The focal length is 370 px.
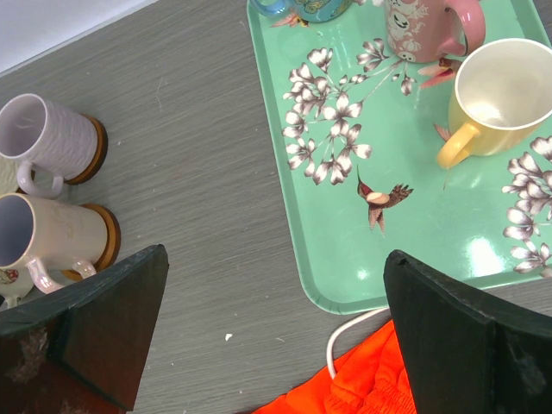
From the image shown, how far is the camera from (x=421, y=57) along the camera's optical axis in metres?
0.411

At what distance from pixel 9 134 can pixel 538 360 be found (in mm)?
609

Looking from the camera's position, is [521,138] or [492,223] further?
[492,223]

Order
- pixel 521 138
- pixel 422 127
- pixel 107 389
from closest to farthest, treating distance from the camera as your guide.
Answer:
pixel 107 389 → pixel 521 138 → pixel 422 127

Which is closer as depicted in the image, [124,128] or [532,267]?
[532,267]

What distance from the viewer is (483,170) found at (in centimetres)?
38.7

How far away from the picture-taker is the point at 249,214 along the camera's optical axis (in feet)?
1.525

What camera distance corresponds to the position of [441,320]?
0.321 feet

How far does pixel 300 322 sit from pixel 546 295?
0.247 m

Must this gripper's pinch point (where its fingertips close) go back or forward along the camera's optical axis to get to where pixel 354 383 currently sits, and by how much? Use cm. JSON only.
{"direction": "forward", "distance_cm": 20.7}

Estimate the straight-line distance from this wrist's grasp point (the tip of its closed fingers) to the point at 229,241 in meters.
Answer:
0.323

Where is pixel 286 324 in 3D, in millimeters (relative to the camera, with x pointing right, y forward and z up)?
(12, 425, -135)

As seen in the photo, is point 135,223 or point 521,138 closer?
point 521,138

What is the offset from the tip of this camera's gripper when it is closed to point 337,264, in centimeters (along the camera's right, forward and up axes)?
(7.0, 26.7, -4.4)

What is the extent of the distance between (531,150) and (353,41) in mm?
237

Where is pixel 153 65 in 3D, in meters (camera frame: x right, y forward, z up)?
(-0.183, 0.558, 0.210)

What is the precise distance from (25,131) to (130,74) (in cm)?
16.7

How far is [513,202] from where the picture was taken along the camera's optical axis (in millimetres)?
372

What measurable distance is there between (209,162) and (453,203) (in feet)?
0.985

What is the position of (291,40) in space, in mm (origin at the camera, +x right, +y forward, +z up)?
(21, 488, 218)

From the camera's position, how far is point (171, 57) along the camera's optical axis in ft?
1.805

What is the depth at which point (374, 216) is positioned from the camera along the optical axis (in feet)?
1.355

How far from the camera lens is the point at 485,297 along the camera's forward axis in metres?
0.094

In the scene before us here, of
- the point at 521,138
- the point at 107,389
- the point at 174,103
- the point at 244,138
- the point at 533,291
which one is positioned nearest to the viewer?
the point at 107,389

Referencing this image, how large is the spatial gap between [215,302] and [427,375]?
37.7 centimetres

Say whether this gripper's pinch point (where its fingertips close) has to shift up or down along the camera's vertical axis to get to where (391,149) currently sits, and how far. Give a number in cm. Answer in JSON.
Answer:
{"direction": "up", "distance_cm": 8.5}

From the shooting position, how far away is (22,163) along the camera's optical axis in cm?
47.9
